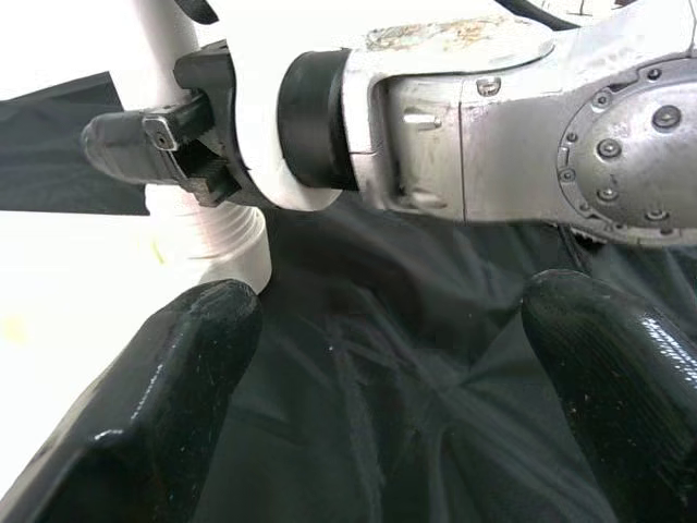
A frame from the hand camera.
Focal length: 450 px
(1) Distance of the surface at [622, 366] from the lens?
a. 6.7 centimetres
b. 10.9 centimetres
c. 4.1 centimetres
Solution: a. 6.7 centimetres
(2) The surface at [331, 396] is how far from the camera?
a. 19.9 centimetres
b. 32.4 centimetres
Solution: a. 19.9 centimetres
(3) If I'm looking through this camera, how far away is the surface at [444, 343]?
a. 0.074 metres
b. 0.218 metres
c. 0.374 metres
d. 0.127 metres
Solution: b. 0.218 metres
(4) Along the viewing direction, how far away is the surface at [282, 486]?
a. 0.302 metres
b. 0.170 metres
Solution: b. 0.170 metres
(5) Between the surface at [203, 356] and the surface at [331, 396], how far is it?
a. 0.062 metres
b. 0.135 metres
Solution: b. 0.135 metres
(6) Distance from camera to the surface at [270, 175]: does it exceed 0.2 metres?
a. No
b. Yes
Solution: a. No
